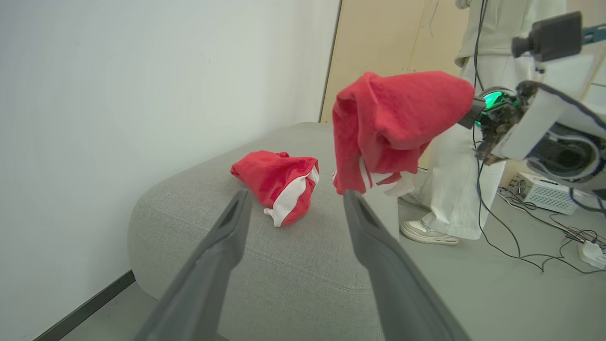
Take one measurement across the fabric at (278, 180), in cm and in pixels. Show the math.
Actual size ≈ 12.2 cm
Edges: (257, 198), (308, 157)
Size in pixels = √((308 − 257)² + (198 − 157)²) = 65 px
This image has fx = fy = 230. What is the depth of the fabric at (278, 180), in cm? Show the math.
Distance from the camera = focal length × actual size ÷ size in pixels = 230 × 12.2 ÷ 65 = 43.2 cm
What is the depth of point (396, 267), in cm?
6.7
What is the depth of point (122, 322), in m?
0.520
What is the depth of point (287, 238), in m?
0.390
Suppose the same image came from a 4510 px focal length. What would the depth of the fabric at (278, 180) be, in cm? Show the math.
Distance from the camera = focal length × actual size ÷ size in pixels = 4510 × 12.2 ÷ 65 = 846.5 cm
